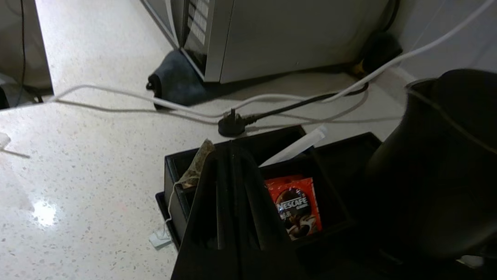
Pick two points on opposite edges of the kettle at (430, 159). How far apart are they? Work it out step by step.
Actual span ≈ 17.5 cm
Endpoints: (430, 79), (430, 259)
Span in pixels = 259 - 79 = 180 px
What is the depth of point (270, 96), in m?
0.468
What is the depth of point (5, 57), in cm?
135.9
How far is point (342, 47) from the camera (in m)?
0.559
